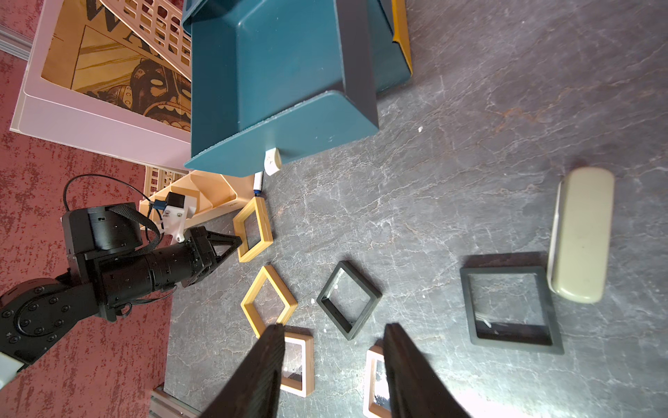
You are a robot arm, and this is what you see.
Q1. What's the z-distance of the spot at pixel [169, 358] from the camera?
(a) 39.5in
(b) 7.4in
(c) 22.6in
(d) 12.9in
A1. (c) 22.6in

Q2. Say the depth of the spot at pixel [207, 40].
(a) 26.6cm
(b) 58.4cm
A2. (a) 26.6cm

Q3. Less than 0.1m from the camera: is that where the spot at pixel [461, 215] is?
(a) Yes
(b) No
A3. (b) No

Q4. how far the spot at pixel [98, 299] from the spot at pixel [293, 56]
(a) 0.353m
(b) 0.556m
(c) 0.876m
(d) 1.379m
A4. (a) 0.353m

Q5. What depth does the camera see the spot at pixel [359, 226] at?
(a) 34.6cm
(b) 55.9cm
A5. (a) 34.6cm

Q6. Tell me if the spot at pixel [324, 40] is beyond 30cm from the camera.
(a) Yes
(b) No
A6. (b) No

